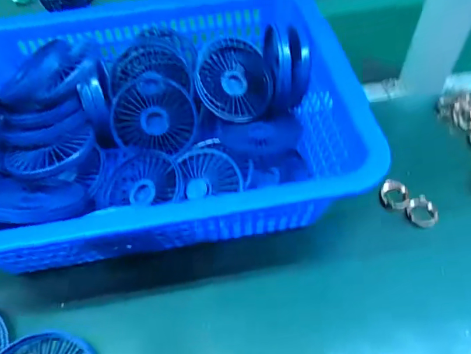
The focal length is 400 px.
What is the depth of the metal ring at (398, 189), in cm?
39.7
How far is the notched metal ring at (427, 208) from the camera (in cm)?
38.7
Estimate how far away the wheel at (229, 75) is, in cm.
44.9
